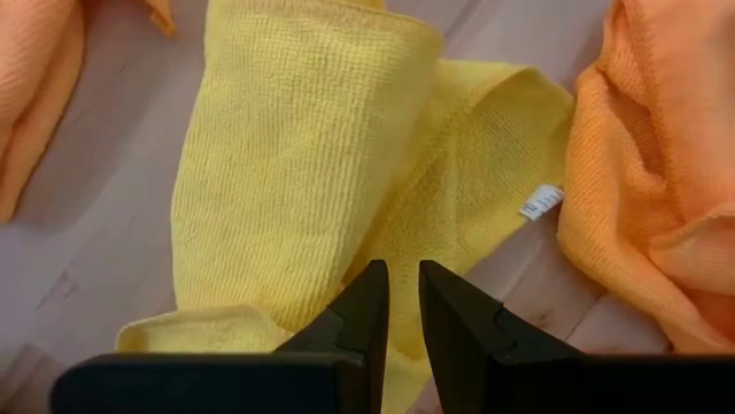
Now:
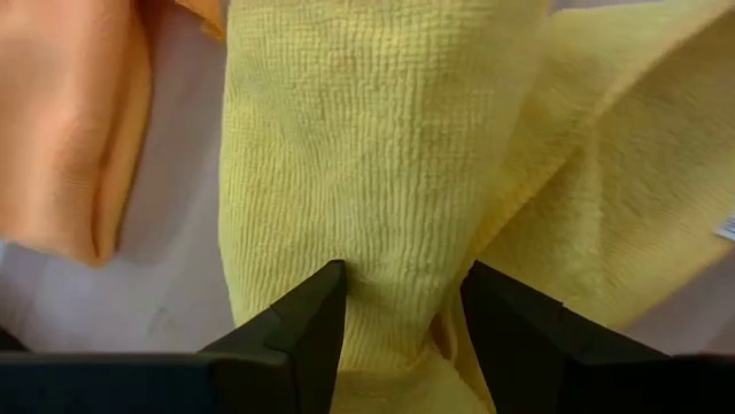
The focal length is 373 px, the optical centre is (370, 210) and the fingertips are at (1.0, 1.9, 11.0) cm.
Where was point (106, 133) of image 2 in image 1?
[30, 97]
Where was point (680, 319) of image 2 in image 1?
[496, 265]
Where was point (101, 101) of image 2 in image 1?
[35, 63]
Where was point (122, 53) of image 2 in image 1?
[64, 24]
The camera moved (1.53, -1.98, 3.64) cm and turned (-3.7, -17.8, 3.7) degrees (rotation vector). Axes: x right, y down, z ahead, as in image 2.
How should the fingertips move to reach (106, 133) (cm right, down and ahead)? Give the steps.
In image 1: (30, 97)
Lens distortion: small
Without the rotation = (30, 97) rotated by (3.7, 17.8, -3.7) degrees = (190, 110)
Shift in x = 190 − 106 = 84 px
Pixels from centre = 190 − 370 = -180 px
Depth = (focal length × move right − pixels from centre × move ahead) ÷ shift = (373 × 1.53 − (-180) × 3.64) ÷ 84 = (570.69 − (-655.2)) ÷ 84 = 1225.89 ÷ 84 = 14.6 cm
Right of the camera ≈ -10.5 cm
Down from the camera ≈ -3.0 cm
Offset = (right, down, depth) − fingertips = (-10.5, -3.0, 14.6) − (1.0, 1.9, 11.0) = (-11.5, -4.9, 3.6) cm
Between the fingers? no
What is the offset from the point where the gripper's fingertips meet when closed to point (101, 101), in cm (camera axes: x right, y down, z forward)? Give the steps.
In image 1: (35, 63)
Lens distortion: small
Without the rotation = (35, 63) rotated by (3.7, 17.8, -3.7) degrees = (191, 81)
Shift in x = 191 − 101 = 90 px
Pixels from centre = 191 − 370 = -179 px
Depth = (focal length × move right − pixels from centre × move ahead) ÷ shift = (373 × 1.53 − (-179) × 3.64) ÷ 90 = (570.69 − (-651.56)) ÷ 90 = 1222.25 ÷ 90 = 13.6 cm
Right of the camera ≈ -10.0 cm
Down from the camera ≈ -4.0 cm
Offset = (right, down, depth) − fingertips = (-10.0, -4.0, 13.6) − (1.0, 1.9, 11.0) = (-11.0, -5.9, 2.6) cm
Between the fingers? no
